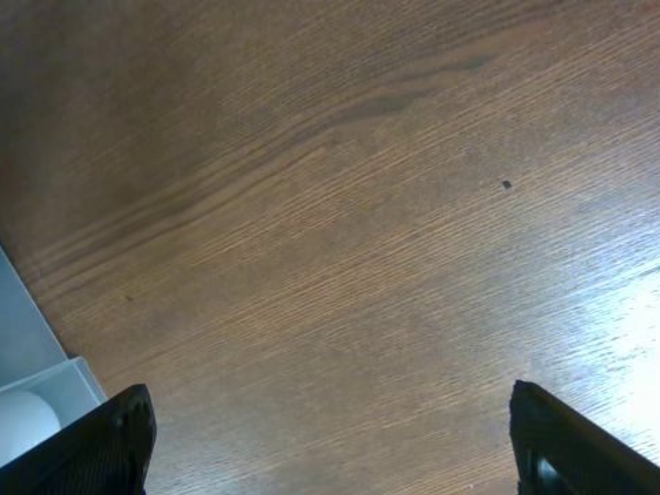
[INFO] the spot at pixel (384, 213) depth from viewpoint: 277 mm
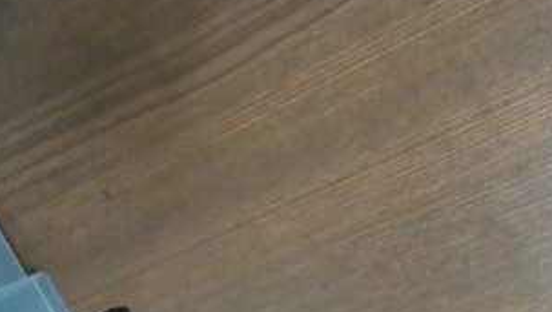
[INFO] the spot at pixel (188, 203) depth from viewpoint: 316 mm
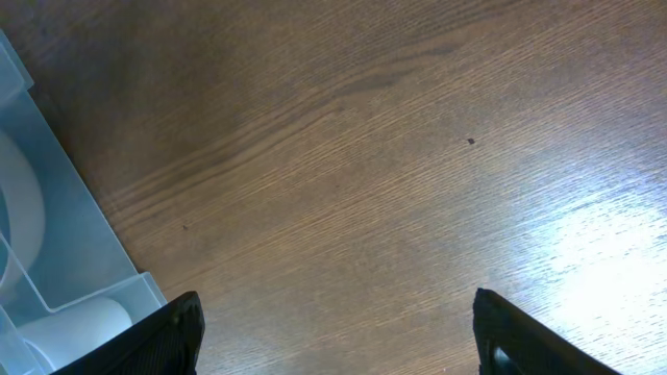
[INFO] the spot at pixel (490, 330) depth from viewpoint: 82 mm
